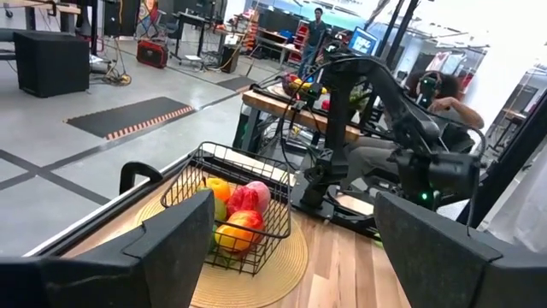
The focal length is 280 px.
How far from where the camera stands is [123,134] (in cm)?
253.3

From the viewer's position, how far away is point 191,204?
3.48 inches

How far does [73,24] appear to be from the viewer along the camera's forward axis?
3221 mm

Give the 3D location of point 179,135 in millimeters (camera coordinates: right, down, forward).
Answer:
(-977, -212, 2836)

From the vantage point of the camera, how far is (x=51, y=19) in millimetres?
2999

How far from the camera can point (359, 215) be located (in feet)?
2.44

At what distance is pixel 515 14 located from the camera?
3910 millimetres

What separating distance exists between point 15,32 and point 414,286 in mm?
3581

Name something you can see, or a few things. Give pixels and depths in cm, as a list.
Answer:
- basket [231, 205]: 58.6 cm

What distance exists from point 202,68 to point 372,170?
15.039ft

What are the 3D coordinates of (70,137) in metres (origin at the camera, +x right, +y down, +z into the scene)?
(-1.687, -0.156, 2.257)

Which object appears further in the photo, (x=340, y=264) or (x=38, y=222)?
(x=38, y=222)

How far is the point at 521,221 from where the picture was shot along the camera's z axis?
2644mm

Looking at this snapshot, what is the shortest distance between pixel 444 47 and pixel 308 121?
4027 millimetres

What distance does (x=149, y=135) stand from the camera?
2.66 metres

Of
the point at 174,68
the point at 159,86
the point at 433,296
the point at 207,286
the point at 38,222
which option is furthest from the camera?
the point at 174,68

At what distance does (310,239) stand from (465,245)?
2.009ft

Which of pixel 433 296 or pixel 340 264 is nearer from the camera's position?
pixel 433 296
